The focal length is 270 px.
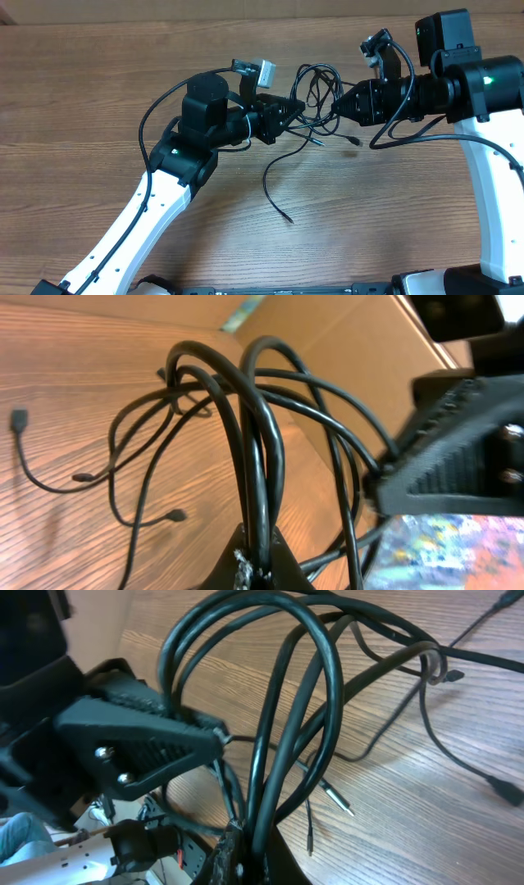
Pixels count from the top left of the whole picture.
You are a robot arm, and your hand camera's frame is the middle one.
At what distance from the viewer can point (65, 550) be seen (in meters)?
0.29

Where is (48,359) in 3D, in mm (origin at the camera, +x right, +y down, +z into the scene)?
(-323, -124, 396)

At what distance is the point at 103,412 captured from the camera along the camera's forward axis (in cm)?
41.7

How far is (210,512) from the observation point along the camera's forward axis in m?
0.46

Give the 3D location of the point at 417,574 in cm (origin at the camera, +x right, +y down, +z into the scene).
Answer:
(50.3, 43.0, 85.8)

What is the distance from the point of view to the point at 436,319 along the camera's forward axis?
14.1 cm

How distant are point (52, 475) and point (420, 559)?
980 millimetres

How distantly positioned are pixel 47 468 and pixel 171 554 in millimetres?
193

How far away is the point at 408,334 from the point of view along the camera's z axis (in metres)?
0.68

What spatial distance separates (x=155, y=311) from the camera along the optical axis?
0.61m

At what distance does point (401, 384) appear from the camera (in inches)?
28.30

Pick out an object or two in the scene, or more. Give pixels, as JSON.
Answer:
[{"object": "cables", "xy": [262, 458]}]

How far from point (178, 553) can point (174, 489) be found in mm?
100

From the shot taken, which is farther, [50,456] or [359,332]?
[359,332]

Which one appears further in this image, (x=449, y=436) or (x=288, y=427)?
(x=288, y=427)

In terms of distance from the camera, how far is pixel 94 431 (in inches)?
15.36

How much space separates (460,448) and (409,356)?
0.68m

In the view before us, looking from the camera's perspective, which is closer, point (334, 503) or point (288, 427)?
point (334, 503)
